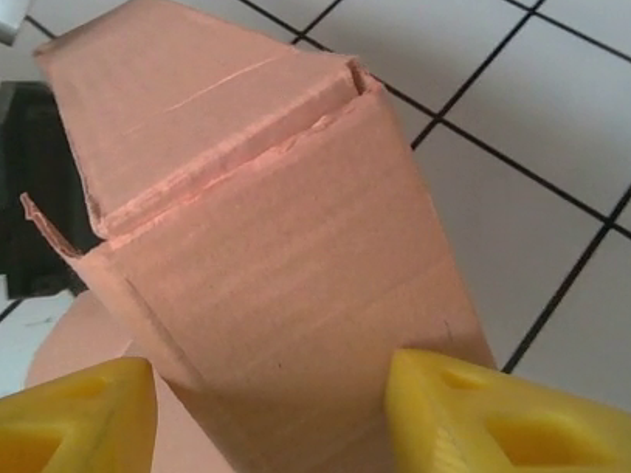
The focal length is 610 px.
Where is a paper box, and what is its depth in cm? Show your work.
Location: (276, 255)
Edge pixels: (141, 348), (402, 139)
Size in the image = sqrt((402 - 141)^2 + (348 - 139)^2) = 334 px
Physical size: about 4.3 cm
Depth = focal length * physical size / size in the image = 610 * 4.3 / 334 = 7.9 cm
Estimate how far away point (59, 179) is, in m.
0.194
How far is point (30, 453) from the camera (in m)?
0.072
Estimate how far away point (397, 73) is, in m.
0.359
